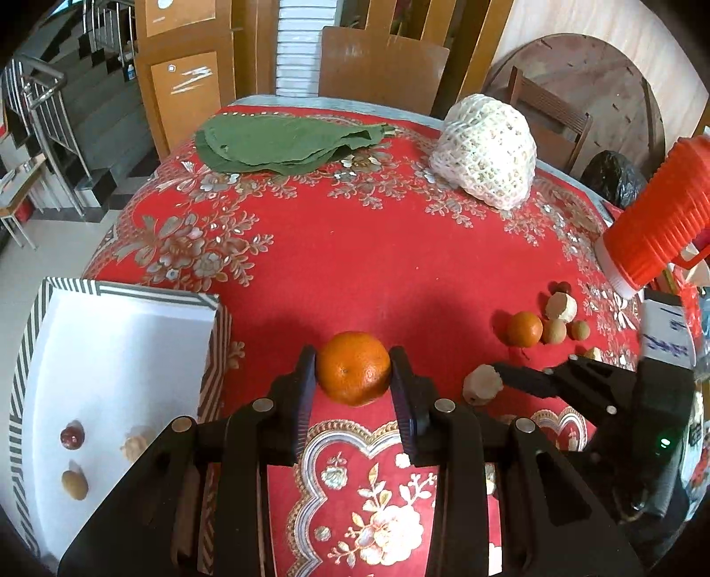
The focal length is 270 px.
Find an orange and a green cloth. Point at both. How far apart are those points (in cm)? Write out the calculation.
Orange: pixel (353, 361), depth: about 10.5 cm
Green cloth: pixel (233, 143), depth: about 29.2 cm
Gap in the image plane: about 26.5 cm
Depth gap = 29.2 - 10.5 = 18.7 cm
Total distance = sqrt(gap in the image plane^2 + depth gap^2) = sqrt(26.5^2 + 18.7^2) = 32.4 cm
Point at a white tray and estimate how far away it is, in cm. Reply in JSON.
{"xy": [122, 359], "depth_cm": 15.5}
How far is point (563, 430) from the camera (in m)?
0.174
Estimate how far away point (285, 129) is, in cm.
29.5
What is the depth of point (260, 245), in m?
0.232
